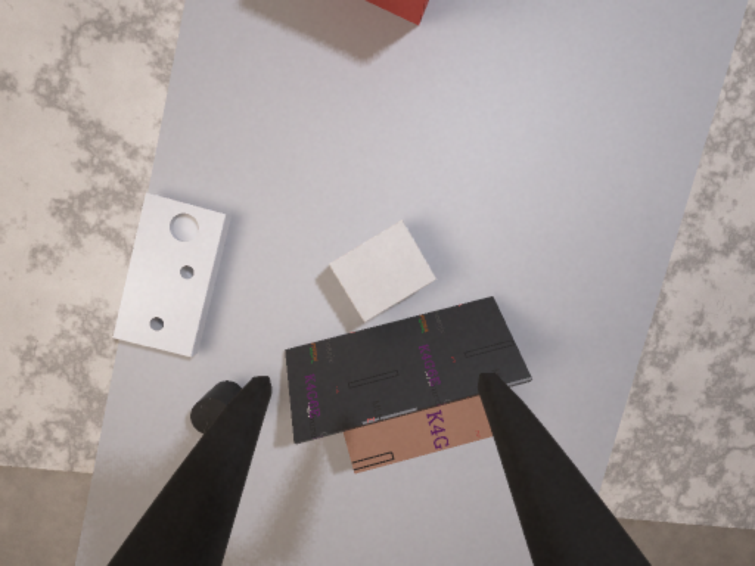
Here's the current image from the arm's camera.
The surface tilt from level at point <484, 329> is 38°.
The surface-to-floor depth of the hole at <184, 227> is 6 mm.
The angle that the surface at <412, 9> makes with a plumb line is 0°.
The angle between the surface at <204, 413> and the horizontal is 0°.
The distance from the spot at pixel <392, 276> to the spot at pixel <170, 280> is 166 mm.
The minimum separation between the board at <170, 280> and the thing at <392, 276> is 83 mm.
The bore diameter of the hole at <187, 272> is 10 mm.
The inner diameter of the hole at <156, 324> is 11 mm.
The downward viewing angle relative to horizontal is 84°.
